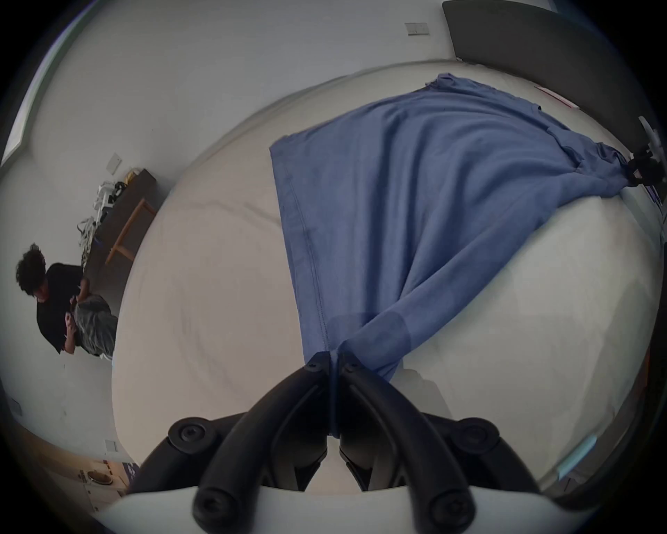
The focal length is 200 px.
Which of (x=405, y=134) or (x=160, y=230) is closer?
(x=405, y=134)

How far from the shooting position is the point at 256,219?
27.1 cm

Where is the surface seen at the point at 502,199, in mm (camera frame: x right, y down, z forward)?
(173, -71, 147)

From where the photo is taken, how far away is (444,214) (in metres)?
0.152

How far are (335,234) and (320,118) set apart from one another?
1.401 feet

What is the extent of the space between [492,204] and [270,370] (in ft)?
0.867

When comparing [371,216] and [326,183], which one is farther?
[326,183]

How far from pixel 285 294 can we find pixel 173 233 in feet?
1.530

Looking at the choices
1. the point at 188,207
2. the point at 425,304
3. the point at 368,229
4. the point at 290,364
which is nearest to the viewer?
the point at 425,304

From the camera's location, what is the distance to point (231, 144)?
66.7 centimetres

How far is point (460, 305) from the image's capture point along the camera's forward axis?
0.122 metres

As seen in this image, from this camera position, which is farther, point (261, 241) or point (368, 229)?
point (261, 241)

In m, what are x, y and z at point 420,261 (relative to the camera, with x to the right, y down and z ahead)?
(0.067, -0.005, 0.143)

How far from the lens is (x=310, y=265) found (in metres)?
0.189

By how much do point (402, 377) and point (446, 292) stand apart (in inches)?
2.78

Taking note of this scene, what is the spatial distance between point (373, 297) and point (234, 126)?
1308 mm

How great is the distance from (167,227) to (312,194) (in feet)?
1.810

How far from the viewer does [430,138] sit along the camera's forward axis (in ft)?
0.697

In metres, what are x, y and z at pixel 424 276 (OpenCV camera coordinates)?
(0.068, 0.006, 0.138)

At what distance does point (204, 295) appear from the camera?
236 millimetres

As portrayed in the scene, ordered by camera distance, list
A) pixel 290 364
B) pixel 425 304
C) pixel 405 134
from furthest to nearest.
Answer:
pixel 405 134 > pixel 290 364 > pixel 425 304

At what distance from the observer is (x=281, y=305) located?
0.603 ft

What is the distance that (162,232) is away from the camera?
476 mm
